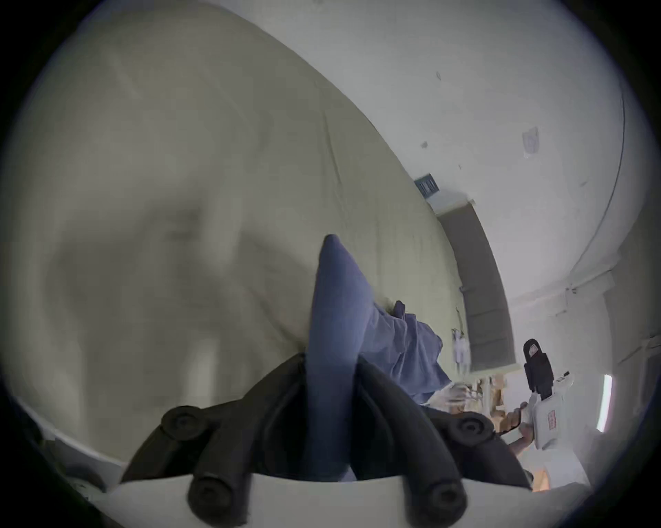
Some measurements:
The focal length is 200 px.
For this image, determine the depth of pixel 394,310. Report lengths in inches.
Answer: approximately 13.1 inches
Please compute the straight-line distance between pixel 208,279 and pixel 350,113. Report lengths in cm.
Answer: approximately 87.2 centimetres
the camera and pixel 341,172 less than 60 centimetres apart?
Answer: yes
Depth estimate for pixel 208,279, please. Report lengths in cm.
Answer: approximately 14.3 centimetres
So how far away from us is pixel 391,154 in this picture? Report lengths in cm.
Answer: approximately 90.2 centimetres
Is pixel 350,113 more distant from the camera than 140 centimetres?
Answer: no
